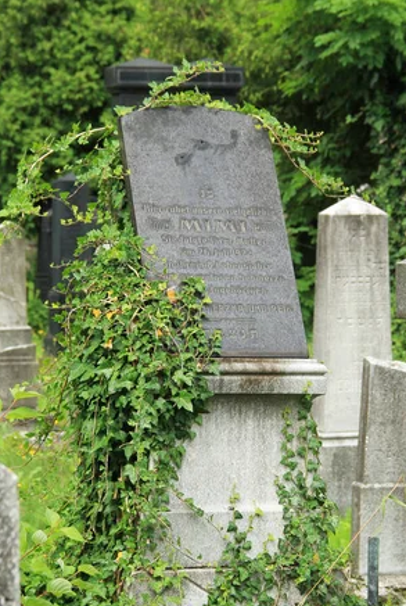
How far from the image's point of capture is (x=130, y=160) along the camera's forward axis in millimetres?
5640

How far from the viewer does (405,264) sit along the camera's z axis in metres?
5.45

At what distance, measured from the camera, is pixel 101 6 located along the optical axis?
94.8 ft

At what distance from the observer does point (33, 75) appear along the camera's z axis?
29301mm

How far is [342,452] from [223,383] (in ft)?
12.6

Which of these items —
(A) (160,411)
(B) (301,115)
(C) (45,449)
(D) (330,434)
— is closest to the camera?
(A) (160,411)

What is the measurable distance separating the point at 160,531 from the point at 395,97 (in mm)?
10293

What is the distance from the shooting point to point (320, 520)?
546cm

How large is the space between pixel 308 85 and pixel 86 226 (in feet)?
11.9

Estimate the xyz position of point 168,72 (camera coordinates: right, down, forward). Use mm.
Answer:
(-288, -1915, 11141)

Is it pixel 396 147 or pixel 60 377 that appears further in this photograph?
pixel 396 147

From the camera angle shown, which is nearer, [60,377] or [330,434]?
[60,377]

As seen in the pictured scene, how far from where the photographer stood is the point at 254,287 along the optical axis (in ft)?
18.5

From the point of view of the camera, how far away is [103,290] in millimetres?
5482

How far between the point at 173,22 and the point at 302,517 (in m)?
17.1

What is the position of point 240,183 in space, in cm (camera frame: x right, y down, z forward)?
(16, -51, 577)

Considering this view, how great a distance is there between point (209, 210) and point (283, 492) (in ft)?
4.03

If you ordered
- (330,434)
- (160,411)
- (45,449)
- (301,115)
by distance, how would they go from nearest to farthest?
(160,411), (45,449), (330,434), (301,115)

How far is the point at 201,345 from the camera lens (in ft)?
17.7

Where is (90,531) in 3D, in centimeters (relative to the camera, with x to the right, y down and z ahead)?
(-45, 92, 537)

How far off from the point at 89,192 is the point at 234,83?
497 centimetres

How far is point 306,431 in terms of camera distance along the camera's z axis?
5.50 m

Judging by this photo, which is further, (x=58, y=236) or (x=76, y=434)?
(x=58, y=236)
